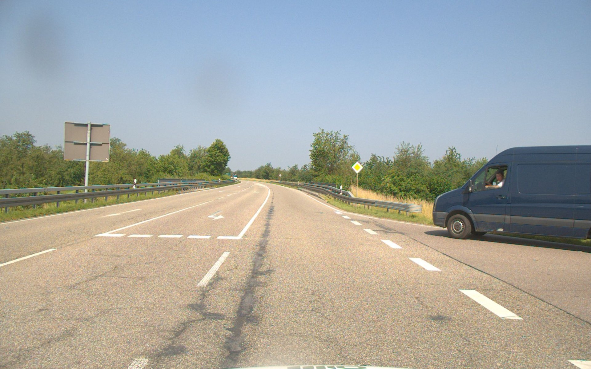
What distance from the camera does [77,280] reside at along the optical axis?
6.89m

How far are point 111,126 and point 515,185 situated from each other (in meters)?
22.1

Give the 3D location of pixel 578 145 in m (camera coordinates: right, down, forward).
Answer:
(7.12, -0.87, 12.74)

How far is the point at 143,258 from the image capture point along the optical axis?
28.4 feet

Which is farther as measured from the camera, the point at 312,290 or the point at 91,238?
the point at 91,238

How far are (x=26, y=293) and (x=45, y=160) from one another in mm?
80769

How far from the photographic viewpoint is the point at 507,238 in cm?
1341

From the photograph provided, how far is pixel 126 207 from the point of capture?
2068 centimetres

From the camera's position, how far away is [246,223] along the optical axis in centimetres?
1535

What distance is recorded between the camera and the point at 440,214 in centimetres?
1472

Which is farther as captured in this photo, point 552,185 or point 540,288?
point 552,185

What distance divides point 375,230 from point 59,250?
834cm

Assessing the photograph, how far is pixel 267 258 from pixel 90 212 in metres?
11.8

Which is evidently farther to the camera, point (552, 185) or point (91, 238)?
point (552, 185)

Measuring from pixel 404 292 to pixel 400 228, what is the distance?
8556 mm

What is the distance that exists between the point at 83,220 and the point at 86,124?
1429 cm

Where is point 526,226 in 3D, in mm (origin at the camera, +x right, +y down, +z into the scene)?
(6067, 1137, 13313)

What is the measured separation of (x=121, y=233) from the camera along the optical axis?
478 inches

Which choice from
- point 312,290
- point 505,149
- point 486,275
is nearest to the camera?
point 312,290

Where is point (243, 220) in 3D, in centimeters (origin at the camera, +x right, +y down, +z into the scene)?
(-188, 121, 1644)

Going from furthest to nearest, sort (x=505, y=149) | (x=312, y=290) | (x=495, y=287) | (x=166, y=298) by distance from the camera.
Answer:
(x=505, y=149) > (x=495, y=287) > (x=312, y=290) > (x=166, y=298)

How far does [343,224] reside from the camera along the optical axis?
15.7 metres

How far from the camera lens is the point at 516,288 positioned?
7043 millimetres
